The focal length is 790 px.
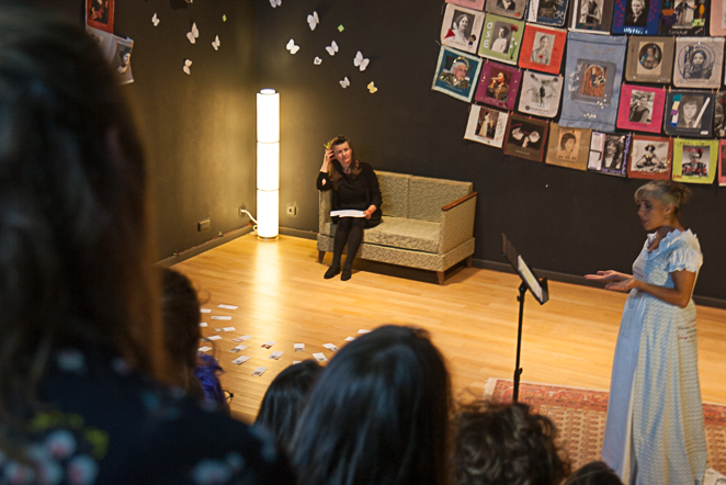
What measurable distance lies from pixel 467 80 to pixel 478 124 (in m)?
0.38

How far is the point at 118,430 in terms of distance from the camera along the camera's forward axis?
559mm

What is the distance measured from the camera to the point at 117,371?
0.59 metres

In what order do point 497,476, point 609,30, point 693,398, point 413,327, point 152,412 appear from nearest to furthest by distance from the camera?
1. point 152,412
2. point 413,327
3. point 497,476
4. point 693,398
5. point 609,30

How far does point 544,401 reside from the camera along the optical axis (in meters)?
4.67

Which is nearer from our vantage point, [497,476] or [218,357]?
[497,476]

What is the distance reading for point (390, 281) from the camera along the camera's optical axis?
6.74 meters

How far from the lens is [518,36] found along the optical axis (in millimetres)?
6567

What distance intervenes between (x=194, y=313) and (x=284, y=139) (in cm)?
600

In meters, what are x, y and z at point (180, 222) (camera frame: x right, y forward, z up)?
(-1.63, 7.00, 0.18)

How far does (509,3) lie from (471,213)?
1756 mm

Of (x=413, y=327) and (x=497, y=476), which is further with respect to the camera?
(x=497, y=476)

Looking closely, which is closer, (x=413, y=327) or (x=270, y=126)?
(x=413, y=327)

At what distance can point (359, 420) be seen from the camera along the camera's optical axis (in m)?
1.26

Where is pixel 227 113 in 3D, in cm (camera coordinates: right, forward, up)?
(-129, 746, 122)

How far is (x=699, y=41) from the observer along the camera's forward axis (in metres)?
6.00

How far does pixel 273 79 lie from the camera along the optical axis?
7.70 metres

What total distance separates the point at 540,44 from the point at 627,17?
2.24 feet

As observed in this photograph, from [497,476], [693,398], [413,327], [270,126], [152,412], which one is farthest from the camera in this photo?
[270,126]

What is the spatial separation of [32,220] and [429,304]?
572 centimetres

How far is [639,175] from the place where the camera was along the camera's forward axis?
20.7 ft

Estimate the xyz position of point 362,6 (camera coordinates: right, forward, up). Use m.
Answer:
(-0.01, 7.11, 2.11)

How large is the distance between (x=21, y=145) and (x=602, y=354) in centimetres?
521
